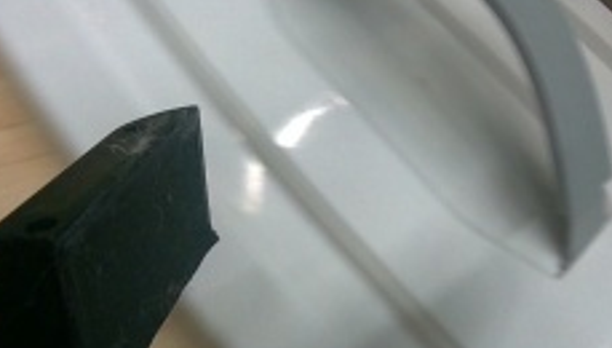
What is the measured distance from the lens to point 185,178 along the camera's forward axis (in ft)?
0.309

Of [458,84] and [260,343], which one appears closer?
[260,343]

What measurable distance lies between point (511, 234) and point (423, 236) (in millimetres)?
26

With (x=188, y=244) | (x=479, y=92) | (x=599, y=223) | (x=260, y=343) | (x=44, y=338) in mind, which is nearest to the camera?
(x=44, y=338)

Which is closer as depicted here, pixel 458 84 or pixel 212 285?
pixel 212 285

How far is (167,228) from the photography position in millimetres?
89

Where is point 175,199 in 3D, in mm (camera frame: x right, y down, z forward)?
(-19, 3, 91)

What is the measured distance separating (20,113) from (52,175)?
1.9cm

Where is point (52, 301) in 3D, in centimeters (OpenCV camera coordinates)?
(-2.6, 1.3, 6.7)

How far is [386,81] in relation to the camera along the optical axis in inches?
6.87

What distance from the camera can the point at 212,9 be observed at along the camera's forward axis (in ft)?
0.576

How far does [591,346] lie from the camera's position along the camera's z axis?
0.144m

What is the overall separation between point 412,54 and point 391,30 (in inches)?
0.44

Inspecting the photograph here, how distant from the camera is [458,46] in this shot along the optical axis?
0.187m

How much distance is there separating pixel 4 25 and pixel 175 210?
0.305 ft

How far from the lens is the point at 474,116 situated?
6.86 inches

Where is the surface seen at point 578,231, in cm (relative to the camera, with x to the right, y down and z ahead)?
(7.2, 1.5, 14.5)

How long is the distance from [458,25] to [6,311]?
16.2 cm

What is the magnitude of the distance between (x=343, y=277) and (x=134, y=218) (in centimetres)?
7.5

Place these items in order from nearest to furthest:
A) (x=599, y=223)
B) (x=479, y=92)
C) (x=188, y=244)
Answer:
(x=188, y=244) < (x=599, y=223) < (x=479, y=92)

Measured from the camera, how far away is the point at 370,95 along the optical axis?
0.171 m

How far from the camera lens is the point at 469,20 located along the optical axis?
19.4 cm

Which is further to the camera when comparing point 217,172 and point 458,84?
point 458,84
